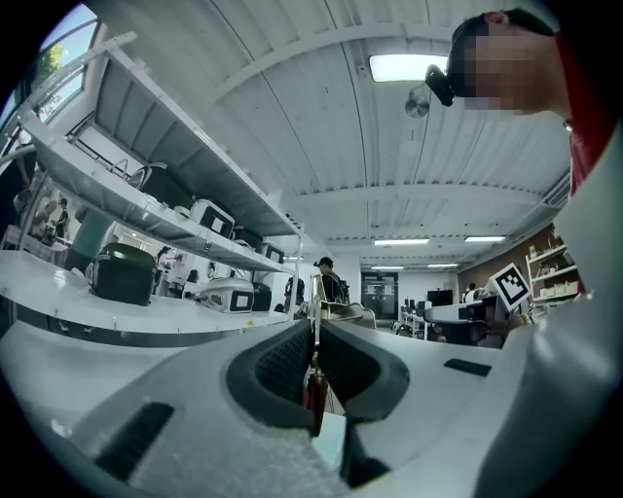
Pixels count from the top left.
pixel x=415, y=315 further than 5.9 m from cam no
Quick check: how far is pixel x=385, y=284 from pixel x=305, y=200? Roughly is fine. 5.0 m
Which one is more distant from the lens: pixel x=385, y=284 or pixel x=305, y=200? pixel x=385, y=284
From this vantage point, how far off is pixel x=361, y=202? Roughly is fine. 2.6 m
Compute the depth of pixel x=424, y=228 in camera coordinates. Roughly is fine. 3.0 m
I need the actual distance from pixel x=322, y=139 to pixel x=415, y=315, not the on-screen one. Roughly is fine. 5.1 m
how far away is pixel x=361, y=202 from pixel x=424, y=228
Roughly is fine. 1.9 m
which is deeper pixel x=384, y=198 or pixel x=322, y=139 pixel x=384, y=198
